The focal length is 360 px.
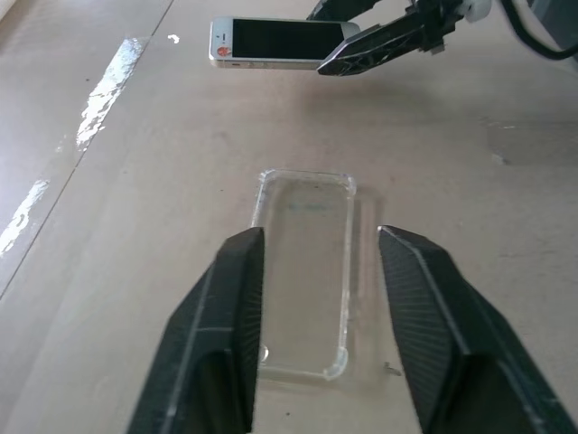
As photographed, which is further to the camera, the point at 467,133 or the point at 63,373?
the point at 467,133

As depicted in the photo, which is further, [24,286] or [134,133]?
[134,133]

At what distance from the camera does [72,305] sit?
8.18 inches

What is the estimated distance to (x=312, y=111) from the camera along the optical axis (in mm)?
288

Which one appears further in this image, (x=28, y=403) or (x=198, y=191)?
(x=198, y=191)

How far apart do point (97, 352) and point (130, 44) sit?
30.1cm

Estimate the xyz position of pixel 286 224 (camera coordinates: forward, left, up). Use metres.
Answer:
(0.233, 0.002, -0.004)

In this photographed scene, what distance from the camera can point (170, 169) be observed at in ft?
0.85

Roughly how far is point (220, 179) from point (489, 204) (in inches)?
7.26

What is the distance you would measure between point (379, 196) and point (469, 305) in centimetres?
18.0

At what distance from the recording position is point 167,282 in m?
0.21

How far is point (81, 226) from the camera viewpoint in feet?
0.78

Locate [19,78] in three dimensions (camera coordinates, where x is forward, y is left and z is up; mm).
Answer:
(331, 254, 132)

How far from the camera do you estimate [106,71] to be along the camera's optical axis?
33.0cm

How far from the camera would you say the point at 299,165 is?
0.26m

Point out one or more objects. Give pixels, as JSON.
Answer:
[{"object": "case", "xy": [306, 271]}]

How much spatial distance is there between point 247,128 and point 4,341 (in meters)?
0.21

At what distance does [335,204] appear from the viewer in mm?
239
